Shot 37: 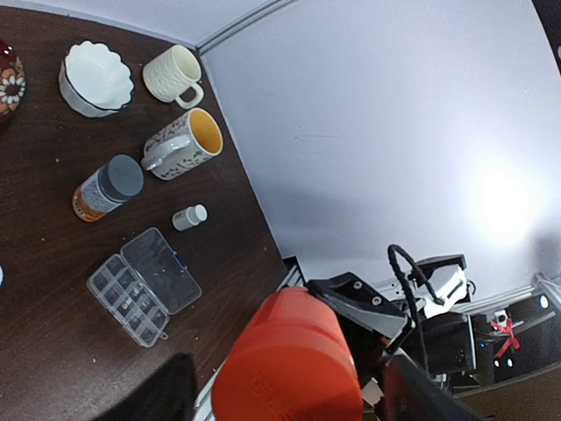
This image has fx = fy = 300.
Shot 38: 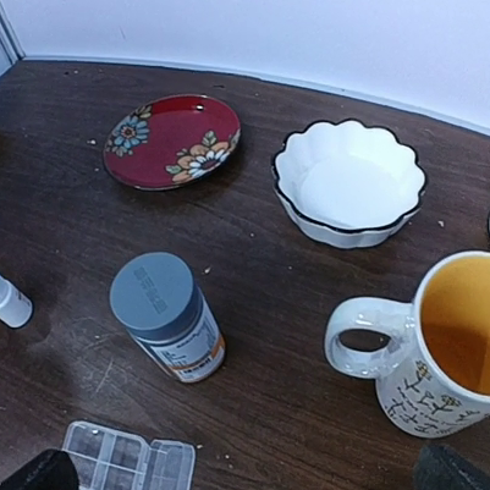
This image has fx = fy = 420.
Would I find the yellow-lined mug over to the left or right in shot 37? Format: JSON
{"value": "left"}

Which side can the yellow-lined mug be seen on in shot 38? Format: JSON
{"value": "right"}

